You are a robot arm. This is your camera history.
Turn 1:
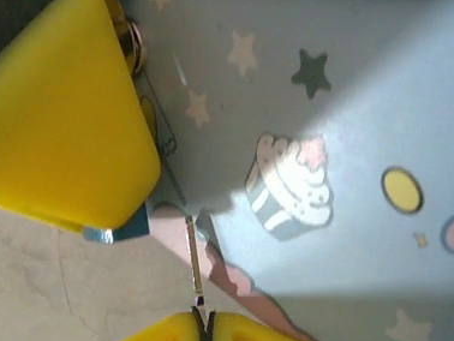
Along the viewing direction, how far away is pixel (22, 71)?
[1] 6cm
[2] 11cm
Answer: 1
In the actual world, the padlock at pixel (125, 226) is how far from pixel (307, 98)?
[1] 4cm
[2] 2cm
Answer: 1
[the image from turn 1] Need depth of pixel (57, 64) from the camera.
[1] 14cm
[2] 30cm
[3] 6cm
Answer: 3
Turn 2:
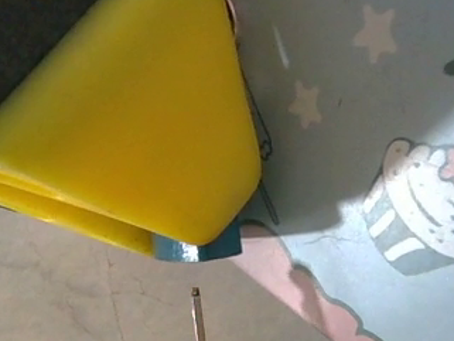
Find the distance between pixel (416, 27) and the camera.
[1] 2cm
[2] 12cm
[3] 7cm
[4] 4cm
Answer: 3
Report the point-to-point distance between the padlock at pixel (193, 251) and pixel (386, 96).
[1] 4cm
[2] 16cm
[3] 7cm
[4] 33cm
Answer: 1
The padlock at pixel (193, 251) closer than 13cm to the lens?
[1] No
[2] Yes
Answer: 2
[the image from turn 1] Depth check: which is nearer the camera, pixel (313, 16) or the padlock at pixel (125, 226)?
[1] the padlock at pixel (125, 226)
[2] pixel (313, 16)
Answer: 2
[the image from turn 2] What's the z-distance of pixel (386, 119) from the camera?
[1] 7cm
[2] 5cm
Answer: 1
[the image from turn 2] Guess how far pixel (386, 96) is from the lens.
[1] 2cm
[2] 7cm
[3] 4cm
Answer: 2
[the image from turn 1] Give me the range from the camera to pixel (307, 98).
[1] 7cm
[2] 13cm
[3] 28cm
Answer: 1
